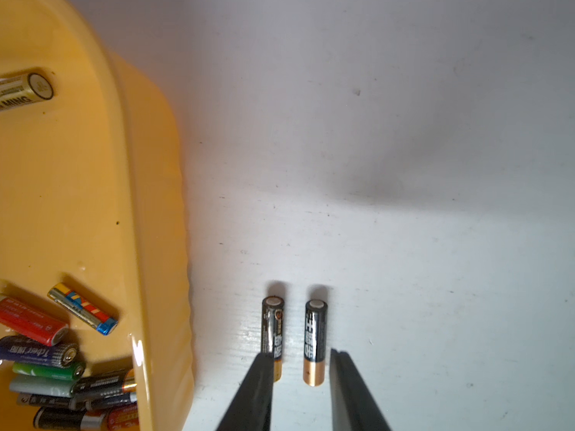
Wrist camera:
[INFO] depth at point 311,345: 15.3 centimeters.
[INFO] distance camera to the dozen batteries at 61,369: 17.3 centimeters.
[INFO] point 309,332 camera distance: 15.3 centimeters.
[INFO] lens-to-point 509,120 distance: 13.8 centimeters.
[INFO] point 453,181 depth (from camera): 14.5 centimeters.
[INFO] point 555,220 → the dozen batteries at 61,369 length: 31.7 centimeters.
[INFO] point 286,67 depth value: 14.4 centimeters.
